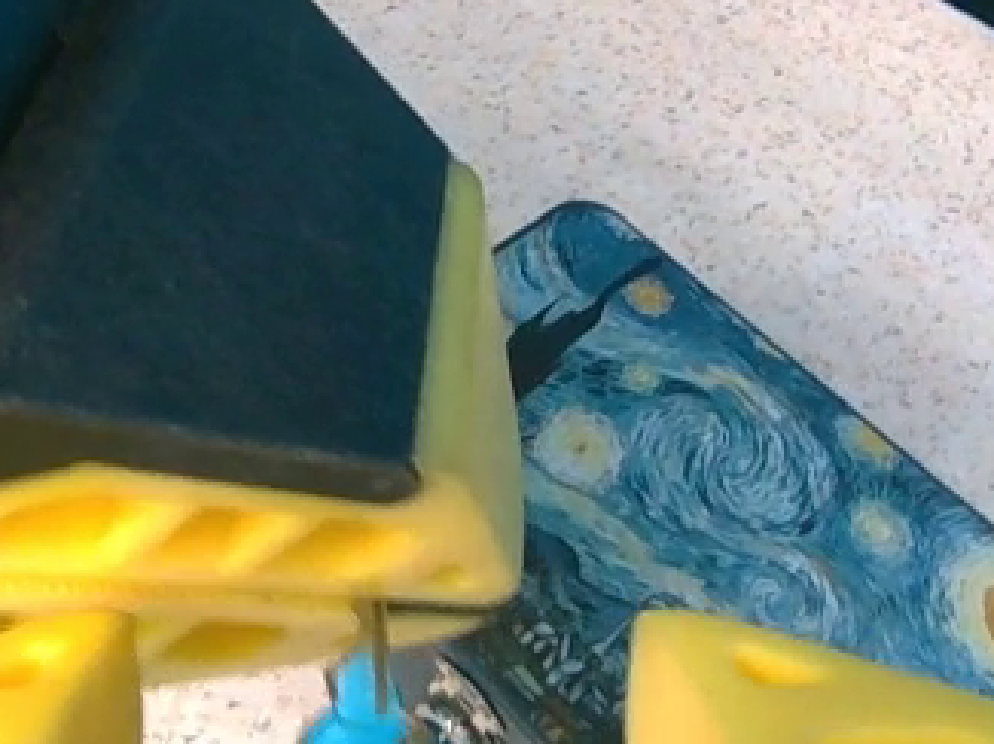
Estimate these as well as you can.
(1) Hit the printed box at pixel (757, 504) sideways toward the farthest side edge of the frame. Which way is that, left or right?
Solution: Left
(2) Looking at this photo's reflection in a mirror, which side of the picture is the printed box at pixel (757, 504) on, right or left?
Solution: Left
